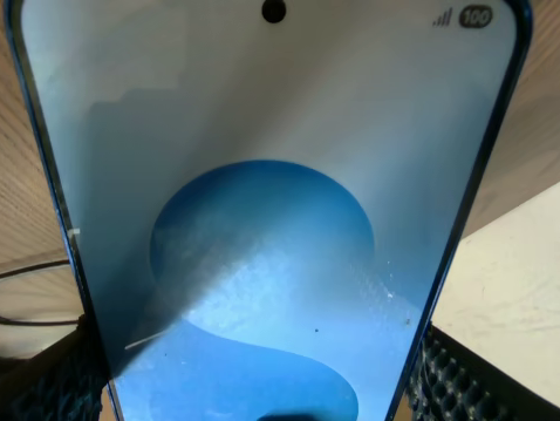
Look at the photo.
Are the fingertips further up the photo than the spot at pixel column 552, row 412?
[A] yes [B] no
[A]
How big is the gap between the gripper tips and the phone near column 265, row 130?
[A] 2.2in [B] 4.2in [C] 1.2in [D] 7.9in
[A]
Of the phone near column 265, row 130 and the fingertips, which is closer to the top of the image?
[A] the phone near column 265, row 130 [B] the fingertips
[A]
